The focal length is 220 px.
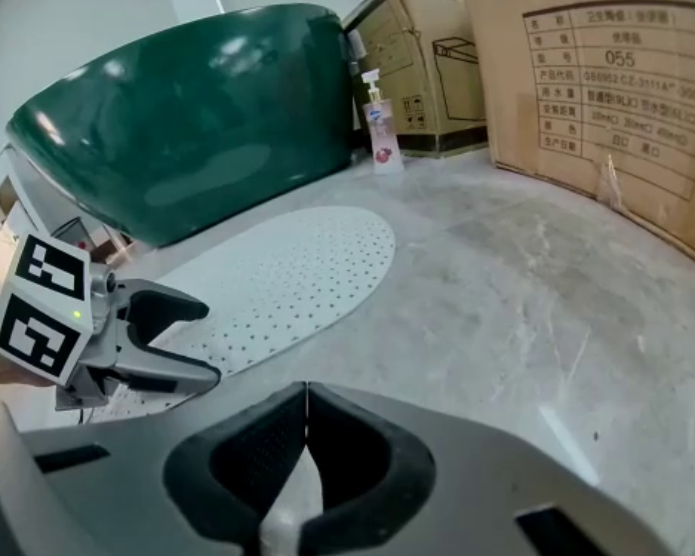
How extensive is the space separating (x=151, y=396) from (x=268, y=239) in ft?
1.021

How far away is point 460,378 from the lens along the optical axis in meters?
0.143

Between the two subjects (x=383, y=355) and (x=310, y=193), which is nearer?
(x=383, y=355)

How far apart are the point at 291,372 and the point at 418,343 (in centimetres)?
10.6

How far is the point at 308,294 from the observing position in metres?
0.243

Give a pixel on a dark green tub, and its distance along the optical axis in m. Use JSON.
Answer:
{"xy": [184, 114], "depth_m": 0.382}

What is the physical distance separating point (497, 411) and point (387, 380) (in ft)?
0.250

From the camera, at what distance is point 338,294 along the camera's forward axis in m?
0.234

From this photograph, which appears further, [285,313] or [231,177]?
[231,177]

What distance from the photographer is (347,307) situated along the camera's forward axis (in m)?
0.216

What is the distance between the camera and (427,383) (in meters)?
0.146

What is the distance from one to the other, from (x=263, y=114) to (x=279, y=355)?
0.610 metres

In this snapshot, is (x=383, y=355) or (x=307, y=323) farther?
(x=307, y=323)

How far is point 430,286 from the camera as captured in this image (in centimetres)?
21.8

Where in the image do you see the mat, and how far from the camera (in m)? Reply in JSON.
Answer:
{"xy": [288, 278], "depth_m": 0.277}

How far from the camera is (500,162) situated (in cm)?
42.8

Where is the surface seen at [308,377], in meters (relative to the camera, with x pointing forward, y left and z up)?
(0.167, 0.029, -0.079)

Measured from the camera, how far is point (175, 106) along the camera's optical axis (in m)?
0.358

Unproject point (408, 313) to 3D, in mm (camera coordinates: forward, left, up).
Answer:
(199, -55, -32)
